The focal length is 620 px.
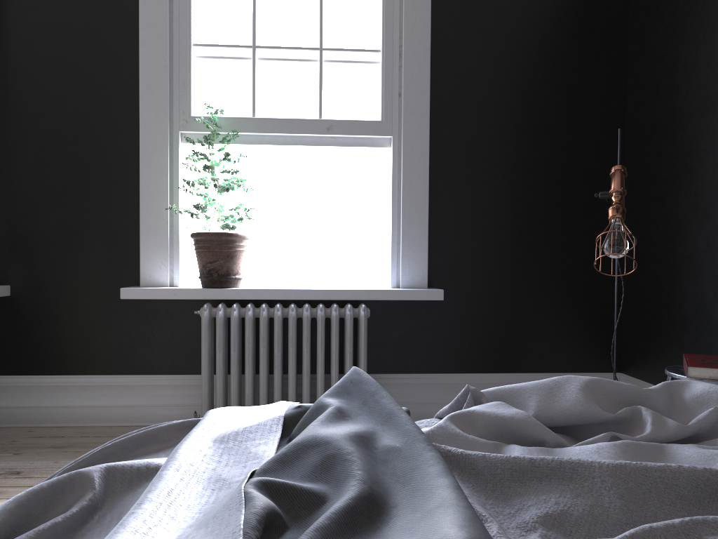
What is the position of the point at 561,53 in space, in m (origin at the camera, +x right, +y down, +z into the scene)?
(1.38, -1.55, 4.22)

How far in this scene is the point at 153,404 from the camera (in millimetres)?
4076

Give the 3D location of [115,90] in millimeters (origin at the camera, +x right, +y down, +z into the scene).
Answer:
(-1574, -1238, 4016)

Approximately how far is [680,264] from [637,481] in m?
2.99

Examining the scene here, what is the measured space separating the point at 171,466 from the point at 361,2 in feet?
11.9

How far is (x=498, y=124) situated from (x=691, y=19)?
1.23 metres

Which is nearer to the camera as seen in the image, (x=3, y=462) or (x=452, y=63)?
(x=3, y=462)

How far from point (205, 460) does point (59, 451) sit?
9.02 feet

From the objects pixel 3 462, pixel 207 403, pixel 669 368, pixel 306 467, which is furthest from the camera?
pixel 207 403

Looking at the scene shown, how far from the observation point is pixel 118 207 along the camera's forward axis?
404 centimetres

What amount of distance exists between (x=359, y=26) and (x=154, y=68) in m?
1.33

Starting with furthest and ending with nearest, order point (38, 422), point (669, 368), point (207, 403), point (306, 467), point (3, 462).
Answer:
point (38, 422)
point (207, 403)
point (3, 462)
point (669, 368)
point (306, 467)

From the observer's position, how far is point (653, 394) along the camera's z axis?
1.43 meters

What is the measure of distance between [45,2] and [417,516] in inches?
168

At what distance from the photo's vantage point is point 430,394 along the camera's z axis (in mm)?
4213

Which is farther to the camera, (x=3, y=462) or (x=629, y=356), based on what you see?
(x=629, y=356)

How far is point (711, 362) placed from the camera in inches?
92.7

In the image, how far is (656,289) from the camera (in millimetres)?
3886

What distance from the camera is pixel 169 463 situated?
3.78 ft

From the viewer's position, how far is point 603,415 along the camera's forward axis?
1.37 m

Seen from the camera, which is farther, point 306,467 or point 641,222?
point 641,222

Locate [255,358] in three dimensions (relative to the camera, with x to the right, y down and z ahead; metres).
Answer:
(-0.69, 0.51, 4.14)

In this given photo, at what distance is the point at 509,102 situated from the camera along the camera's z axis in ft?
13.8
